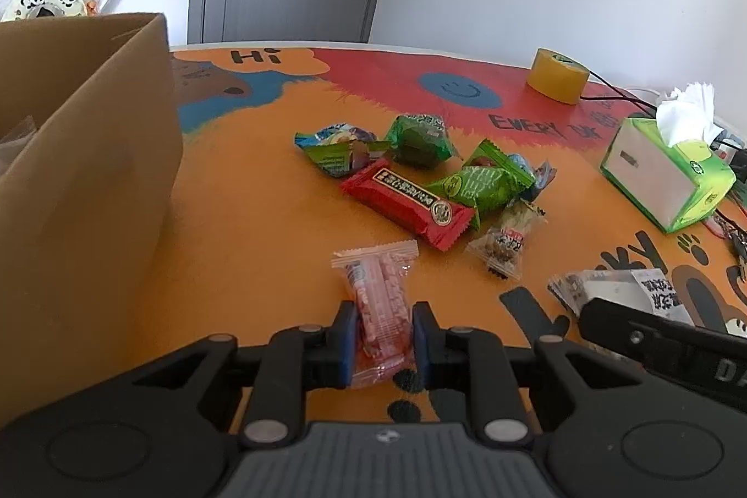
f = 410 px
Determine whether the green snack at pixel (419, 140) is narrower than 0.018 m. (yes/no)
no
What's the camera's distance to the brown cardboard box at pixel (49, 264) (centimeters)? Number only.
6.9
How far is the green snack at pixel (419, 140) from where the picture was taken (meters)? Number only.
0.252
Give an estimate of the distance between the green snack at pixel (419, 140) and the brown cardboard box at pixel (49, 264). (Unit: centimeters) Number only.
21.4
